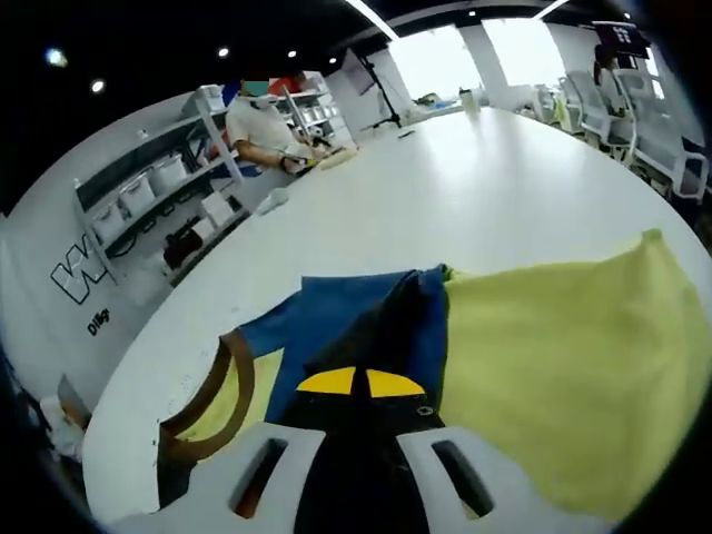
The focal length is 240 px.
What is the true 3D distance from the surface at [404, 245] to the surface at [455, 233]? Roughly 55 mm
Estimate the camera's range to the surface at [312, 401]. Roughly 76 mm
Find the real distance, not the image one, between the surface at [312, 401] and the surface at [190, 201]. Roughly 2833 mm
